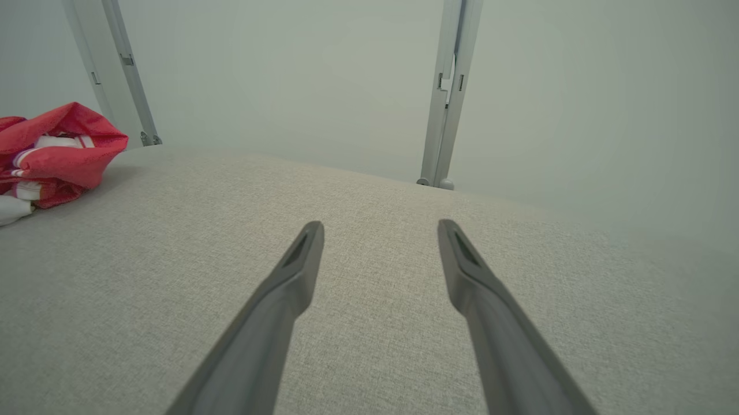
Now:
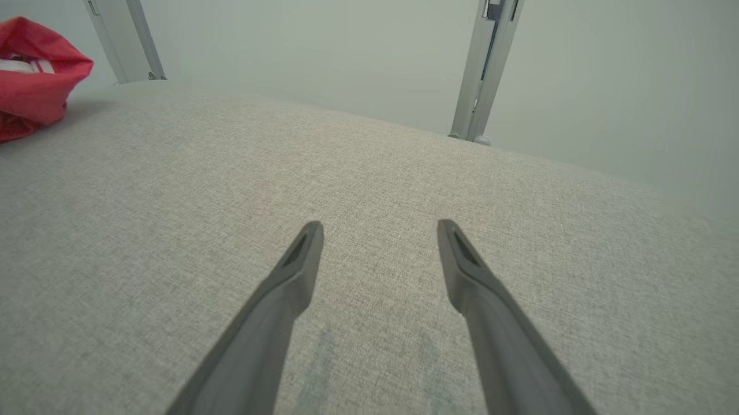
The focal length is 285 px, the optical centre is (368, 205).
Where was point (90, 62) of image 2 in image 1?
[126, 137]
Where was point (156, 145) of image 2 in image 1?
[195, 204]
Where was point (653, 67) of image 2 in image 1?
[569, 121]
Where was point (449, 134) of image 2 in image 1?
[419, 179]
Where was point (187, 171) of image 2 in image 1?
[229, 224]
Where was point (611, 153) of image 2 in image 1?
[549, 188]
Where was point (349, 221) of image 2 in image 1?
[356, 252]
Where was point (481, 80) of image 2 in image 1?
[442, 135]
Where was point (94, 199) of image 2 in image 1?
[161, 249]
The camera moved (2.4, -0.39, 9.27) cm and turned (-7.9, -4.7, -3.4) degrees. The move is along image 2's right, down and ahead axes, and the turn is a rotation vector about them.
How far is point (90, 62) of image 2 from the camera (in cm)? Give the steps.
In image 1: (126, 137)
Lens distortion: too large to triangulate
Depth by eye ≈ 34.1 cm
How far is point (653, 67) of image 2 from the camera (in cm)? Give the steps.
In image 1: (569, 121)
Lens distortion: too large to triangulate
Depth by eye ≈ 44.6 cm
